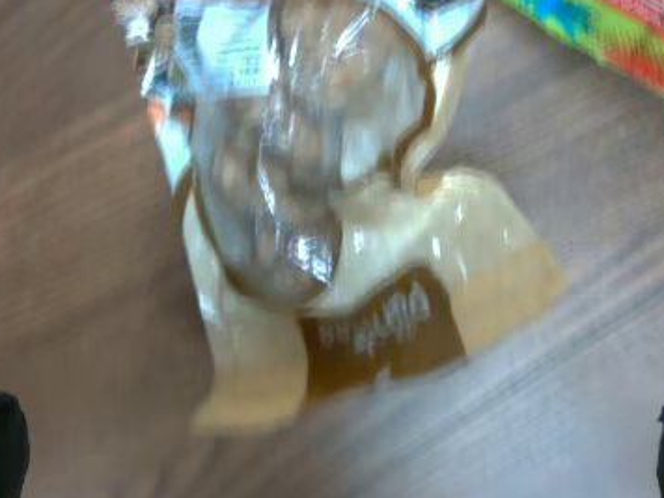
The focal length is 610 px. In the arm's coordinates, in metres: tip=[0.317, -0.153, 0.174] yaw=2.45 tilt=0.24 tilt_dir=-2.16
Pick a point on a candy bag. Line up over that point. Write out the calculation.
Candy bag: at (373, 265)
Going straight down, the gripper lands at: (343, 216)
Offset right in the picture ~ 0.012 m
Offset up in the picture ~ -0.021 m
Picture right, in the arm's axes = (cos(yaw), sin(yaw)) = (cos(2.45), sin(2.45)) = (-0.770, 0.638)
Picture up, in the arm's axes = (-sin(yaw), cos(yaw)) = (-0.638, -0.770)
Move = offset right * picture right + offset up * picture up = 0.012 * (-0.770, 0.638) + (-0.021) * (-0.638, -0.770) = (0.004, 0.024) m
Goal = tip + move = (0.317, -0.153) + (0.004, 0.024) = (0.321, -0.129) m
Distance to move = sqrt(0.004**2 + 0.024**2) = 0.024 m
Already lined up (within 0.02 m)? 0.024 >= 0.02, so no
